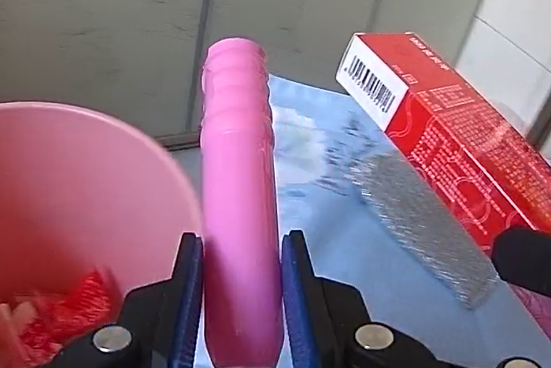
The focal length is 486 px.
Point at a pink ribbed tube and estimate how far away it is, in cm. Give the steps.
Position in the image: (240, 204)
Edges: (201, 208), (277, 206)
Span in the image = √((277 - 201)² + (208 - 206)²) = 76 px
Physical span ≈ 2.1 cm
Depth = focal length · physical span / span in the image = 486 · 2.1 / 76 = 13.4 cm
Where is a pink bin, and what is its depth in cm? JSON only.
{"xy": [11, 221], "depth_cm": 35.9}
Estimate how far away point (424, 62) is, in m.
0.18
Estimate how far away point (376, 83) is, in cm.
17.9
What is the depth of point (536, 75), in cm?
104.9
